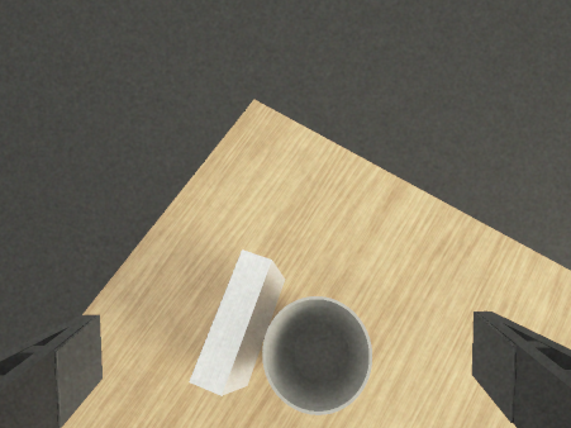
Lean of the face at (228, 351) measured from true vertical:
89 degrees
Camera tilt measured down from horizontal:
71 degrees
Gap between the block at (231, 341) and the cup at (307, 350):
2.3 cm
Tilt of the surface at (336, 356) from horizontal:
0 degrees
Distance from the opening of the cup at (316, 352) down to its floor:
13.9 cm
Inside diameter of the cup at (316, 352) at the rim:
8.7 cm
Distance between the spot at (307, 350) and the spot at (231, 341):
13.1 cm
